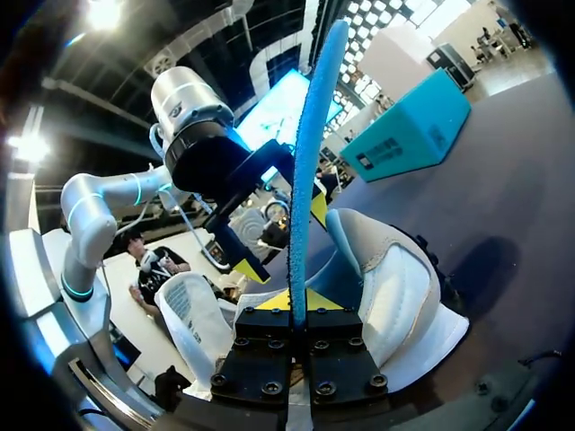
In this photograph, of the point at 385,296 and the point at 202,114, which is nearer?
the point at 385,296

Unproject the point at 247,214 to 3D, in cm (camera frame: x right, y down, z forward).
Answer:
(-88.6, -11.4, 311.3)

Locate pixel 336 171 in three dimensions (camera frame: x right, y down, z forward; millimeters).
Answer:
(794, -1087, 3980)

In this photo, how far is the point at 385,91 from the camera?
450.0 centimetres

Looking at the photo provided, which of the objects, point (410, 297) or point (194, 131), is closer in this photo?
point (410, 297)

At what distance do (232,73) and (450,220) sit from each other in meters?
5.971

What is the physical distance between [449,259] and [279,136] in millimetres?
1746

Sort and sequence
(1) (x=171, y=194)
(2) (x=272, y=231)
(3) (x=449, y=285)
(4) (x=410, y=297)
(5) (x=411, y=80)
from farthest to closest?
(5) (x=411, y=80), (2) (x=272, y=231), (1) (x=171, y=194), (3) (x=449, y=285), (4) (x=410, y=297)

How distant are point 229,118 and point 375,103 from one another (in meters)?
7.433

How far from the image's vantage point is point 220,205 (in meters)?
0.197

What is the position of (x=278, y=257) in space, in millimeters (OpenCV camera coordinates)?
(-88, 152, 778)

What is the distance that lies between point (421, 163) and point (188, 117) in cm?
41.7

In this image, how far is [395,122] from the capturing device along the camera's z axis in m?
0.300

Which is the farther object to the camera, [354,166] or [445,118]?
[354,166]

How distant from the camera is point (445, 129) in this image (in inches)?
10.78

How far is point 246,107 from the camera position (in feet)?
17.419

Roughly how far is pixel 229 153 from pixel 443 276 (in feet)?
0.744

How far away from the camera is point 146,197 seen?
1.445ft

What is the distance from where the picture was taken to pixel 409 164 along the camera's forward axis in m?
0.362

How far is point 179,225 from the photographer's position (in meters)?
4.812

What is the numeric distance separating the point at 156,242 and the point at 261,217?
295.2 cm

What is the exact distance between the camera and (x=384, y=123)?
0.327 metres

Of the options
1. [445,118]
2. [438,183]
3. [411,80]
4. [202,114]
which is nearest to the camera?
[202,114]
